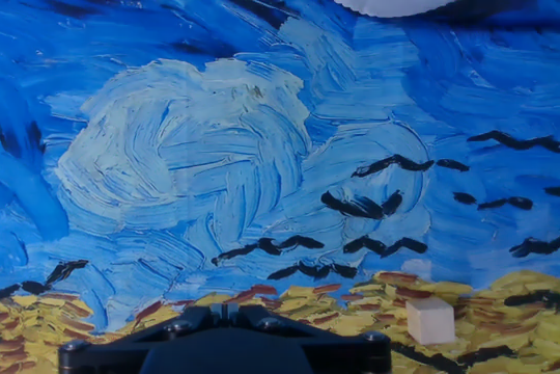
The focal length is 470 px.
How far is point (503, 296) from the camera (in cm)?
42.4
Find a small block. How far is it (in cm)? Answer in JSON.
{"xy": [431, 330], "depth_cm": 39.6}
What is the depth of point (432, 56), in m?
0.414
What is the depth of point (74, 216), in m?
0.419
